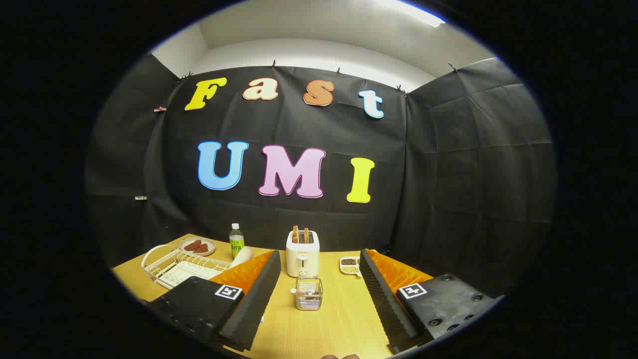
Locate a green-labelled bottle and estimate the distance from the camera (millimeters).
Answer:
(236, 240), 544 millimeters

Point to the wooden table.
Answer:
[339,319]

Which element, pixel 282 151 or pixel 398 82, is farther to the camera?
pixel 398 82

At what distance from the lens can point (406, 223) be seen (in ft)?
3.20

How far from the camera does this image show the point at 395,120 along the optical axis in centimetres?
106.0

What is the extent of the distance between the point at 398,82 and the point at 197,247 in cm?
208.1

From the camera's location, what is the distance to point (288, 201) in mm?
858

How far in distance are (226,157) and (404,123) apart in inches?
50.26

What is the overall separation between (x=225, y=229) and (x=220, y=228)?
0.113 ft

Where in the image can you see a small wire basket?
[308,295]

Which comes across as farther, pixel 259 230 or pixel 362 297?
pixel 259 230

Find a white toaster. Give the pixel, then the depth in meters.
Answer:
(302, 255), 0.510 meters

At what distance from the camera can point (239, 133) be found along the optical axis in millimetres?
803

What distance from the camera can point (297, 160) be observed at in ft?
2.88

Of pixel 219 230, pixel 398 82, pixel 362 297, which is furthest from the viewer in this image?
pixel 398 82

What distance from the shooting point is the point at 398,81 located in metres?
1.14

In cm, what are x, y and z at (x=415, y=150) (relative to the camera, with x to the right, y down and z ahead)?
(65.8, -29.2, 100.4)

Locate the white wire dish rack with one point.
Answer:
[174, 267]

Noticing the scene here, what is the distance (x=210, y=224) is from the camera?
0.77m

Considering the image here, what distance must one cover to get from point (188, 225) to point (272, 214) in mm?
596

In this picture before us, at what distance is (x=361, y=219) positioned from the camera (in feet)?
3.16

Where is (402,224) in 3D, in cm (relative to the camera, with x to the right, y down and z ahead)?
(54.4, 30.4, 100.3)
